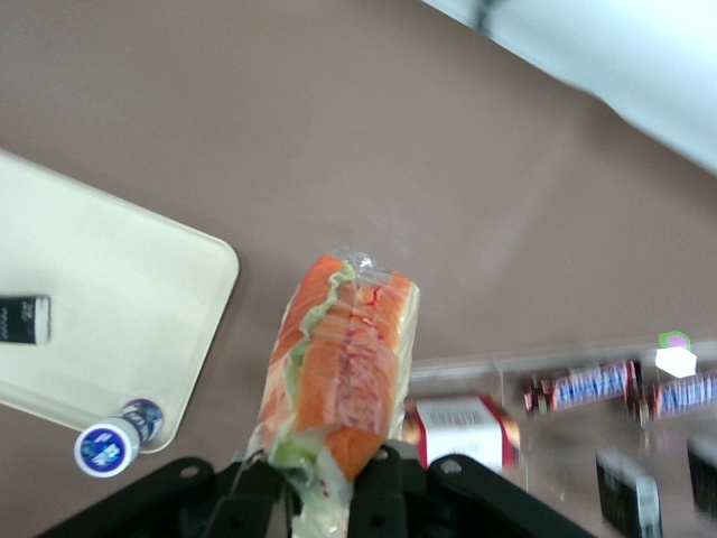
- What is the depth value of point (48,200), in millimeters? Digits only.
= 494
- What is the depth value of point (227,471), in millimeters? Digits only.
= 105
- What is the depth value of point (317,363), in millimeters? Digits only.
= 120
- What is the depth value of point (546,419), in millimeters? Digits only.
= 528
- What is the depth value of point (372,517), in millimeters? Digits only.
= 79
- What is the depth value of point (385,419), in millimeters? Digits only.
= 116
